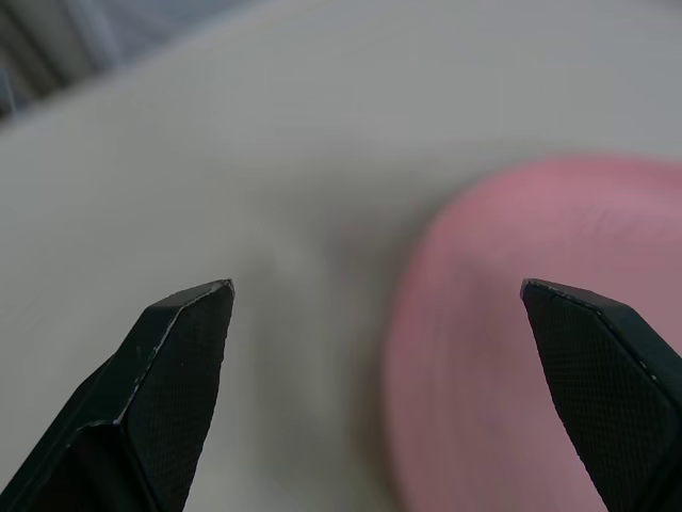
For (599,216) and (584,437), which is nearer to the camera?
(584,437)

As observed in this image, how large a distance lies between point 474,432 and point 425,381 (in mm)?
21

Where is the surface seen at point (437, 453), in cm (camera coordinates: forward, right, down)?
(12.3, 2.8, 5.7)

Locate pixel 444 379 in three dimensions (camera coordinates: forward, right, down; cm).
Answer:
(13.7, 3.3, 3.9)

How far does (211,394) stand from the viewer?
3.33 inches

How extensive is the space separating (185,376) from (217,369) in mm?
17

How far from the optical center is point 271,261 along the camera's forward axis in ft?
0.55

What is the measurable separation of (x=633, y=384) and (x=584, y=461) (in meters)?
0.02

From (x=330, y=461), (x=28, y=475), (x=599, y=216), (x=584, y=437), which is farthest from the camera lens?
(x=599, y=216)

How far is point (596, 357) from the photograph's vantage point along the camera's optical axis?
0.240 ft

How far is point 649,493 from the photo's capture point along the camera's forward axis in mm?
60

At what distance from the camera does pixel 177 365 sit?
70 mm

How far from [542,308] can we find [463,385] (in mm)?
51

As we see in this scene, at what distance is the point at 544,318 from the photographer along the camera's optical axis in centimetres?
9.3

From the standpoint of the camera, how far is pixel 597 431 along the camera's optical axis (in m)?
0.07

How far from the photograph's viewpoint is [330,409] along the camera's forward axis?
132 mm

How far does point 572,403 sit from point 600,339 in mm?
16

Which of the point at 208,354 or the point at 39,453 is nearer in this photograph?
the point at 39,453

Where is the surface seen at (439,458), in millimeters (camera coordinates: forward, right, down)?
(122, 28, 58)

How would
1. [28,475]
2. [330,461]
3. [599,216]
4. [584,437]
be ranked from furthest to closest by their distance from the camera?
[599,216] → [330,461] → [584,437] → [28,475]

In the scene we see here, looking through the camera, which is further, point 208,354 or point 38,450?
point 208,354

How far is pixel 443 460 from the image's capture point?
121 mm
